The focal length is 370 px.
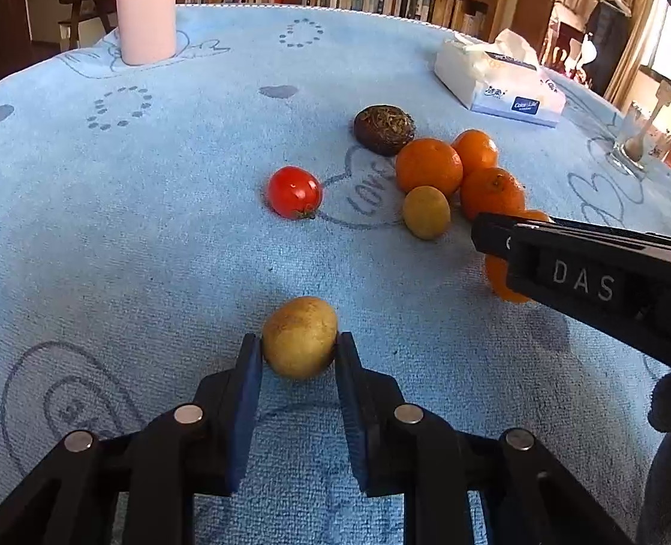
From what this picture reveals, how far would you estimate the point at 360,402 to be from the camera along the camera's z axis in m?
0.085

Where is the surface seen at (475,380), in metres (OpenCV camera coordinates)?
(0.058, 0.045, 0.141)

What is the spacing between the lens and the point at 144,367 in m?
0.120

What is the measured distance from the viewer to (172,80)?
10.08 inches

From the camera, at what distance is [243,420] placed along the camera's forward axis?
0.085m

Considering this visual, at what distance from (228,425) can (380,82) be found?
0.323 m

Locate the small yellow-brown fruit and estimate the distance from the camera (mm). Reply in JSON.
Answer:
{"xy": [300, 337], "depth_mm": 112}

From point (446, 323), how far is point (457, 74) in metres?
0.275

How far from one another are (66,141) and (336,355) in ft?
0.702

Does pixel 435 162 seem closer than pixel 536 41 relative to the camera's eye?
Yes

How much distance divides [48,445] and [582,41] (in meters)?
3.360

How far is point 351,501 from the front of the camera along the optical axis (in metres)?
0.105

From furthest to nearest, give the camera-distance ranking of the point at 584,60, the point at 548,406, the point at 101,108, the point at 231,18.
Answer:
1. the point at 584,60
2. the point at 231,18
3. the point at 101,108
4. the point at 548,406

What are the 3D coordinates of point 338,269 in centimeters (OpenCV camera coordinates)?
(0.1, -0.1, 16.6)

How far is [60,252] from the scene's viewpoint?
0.139 m

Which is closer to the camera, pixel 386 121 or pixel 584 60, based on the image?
pixel 386 121

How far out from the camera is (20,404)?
94 millimetres

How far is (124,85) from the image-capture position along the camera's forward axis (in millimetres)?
237

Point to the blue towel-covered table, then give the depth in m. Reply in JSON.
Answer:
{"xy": [61, 213], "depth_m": 0.151}
